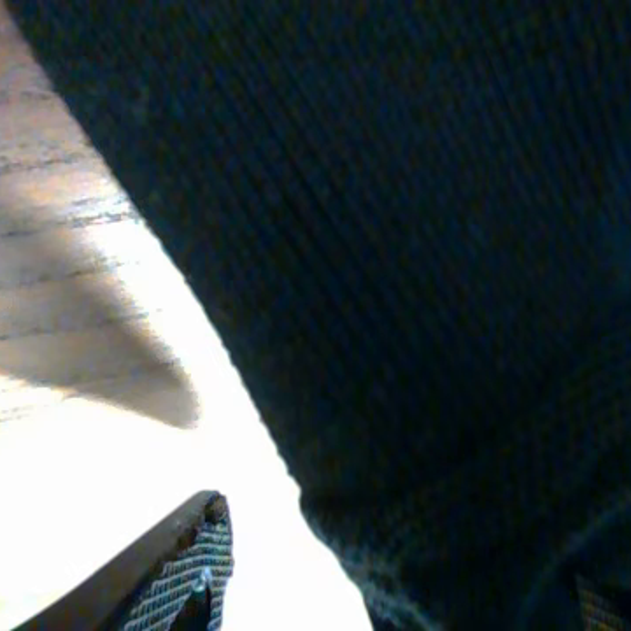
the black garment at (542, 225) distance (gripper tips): 6 centimeters
